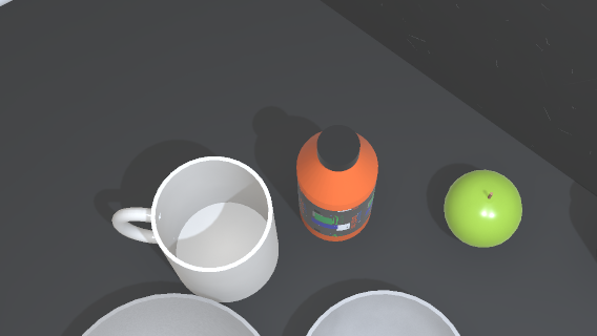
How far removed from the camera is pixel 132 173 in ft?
2.554

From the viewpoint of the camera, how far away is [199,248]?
29.58 inches

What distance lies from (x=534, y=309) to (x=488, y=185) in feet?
0.365

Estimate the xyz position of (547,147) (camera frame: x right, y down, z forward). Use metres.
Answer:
(0.282, -0.023, 1.027)

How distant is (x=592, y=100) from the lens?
883 millimetres

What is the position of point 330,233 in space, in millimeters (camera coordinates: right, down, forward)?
(26, 52, 733)

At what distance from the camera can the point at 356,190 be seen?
657mm

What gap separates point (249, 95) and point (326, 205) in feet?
0.572

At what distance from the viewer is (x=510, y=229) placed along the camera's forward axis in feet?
2.331

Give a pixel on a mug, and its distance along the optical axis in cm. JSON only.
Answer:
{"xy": [211, 228], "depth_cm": 75.7}

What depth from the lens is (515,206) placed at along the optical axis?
0.709 m

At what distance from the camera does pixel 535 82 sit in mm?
931

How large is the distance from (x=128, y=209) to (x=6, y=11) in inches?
10.62

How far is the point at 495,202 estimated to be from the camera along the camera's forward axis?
0.703 m
